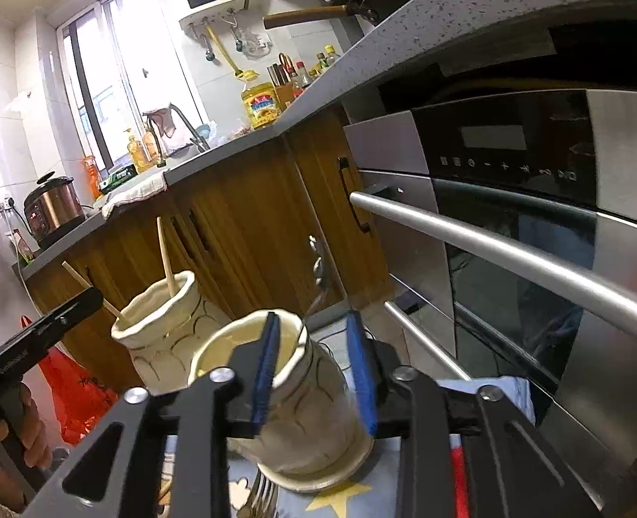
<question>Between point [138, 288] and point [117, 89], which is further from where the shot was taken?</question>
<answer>Point [117, 89].</answer>
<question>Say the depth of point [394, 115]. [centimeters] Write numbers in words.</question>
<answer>Twenty-nine centimetres.</answer>
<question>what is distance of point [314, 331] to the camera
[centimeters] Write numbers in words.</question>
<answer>One hundred fourteen centimetres.</answer>
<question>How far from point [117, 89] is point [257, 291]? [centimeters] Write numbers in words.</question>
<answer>One hundred forty-three centimetres.</answer>
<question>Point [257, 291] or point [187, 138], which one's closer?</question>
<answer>Point [257, 291].</answer>
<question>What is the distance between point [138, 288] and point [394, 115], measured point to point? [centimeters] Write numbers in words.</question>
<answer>Ninety-five centimetres.</answer>
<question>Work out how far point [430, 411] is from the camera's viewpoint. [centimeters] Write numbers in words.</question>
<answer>Six centimetres.</answer>
